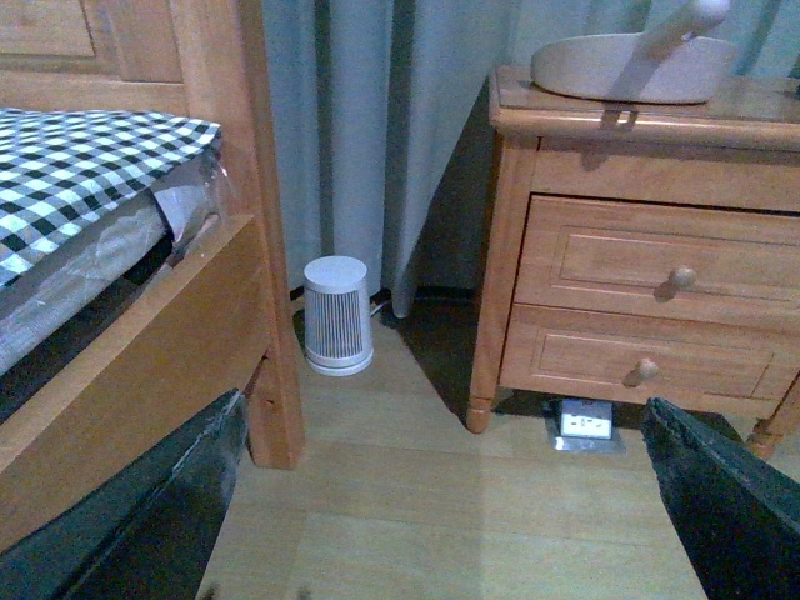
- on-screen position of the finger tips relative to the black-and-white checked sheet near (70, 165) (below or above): below
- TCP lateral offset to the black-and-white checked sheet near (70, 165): left by 9 inches
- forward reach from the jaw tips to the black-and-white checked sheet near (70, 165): 9 inches
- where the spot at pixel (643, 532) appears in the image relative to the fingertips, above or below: below
